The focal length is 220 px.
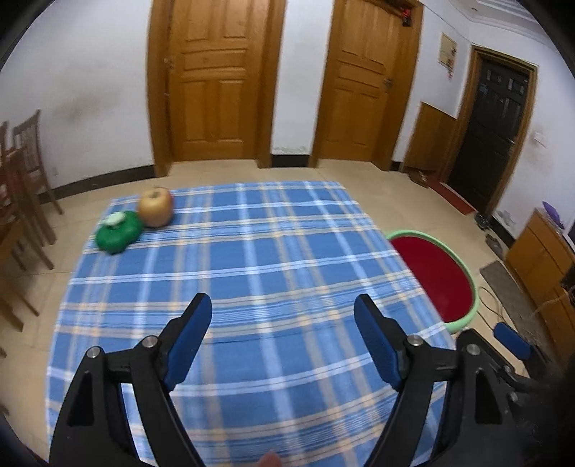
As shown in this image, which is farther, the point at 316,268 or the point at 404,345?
the point at 316,268

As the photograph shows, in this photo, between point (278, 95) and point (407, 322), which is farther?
point (278, 95)

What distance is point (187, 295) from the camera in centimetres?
24.9

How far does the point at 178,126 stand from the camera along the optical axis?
1.603 m

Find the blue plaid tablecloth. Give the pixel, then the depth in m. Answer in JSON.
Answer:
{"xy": [252, 273], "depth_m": 0.289}

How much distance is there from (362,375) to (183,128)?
2060mm

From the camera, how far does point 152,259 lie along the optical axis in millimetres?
282

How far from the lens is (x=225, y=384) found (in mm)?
176

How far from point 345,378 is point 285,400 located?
66 mm

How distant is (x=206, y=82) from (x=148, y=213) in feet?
5.598

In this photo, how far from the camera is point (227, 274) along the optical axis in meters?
0.282

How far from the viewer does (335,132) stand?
77.81 inches

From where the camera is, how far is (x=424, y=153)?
6.943 ft

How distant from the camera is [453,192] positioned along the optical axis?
2.159 metres

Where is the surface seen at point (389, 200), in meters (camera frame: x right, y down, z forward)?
(0.870, -0.310, 1.682)

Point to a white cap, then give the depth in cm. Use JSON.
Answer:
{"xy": [114, 218], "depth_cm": 28.3}

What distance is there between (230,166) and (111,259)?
168.8 centimetres

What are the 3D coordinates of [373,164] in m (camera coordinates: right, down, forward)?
(1.001, -0.826, 2.276)

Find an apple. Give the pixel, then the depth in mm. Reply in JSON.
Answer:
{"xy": [155, 207], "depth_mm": 306}
